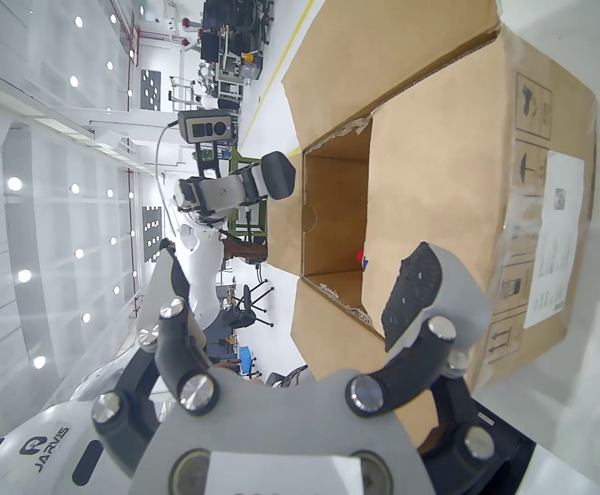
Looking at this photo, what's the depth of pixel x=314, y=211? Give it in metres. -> 0.452 metres
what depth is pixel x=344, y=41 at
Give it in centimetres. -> 22.4 centimetres
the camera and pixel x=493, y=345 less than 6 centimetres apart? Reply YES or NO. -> NO
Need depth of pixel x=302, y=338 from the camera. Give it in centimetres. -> 38.9 centimetres
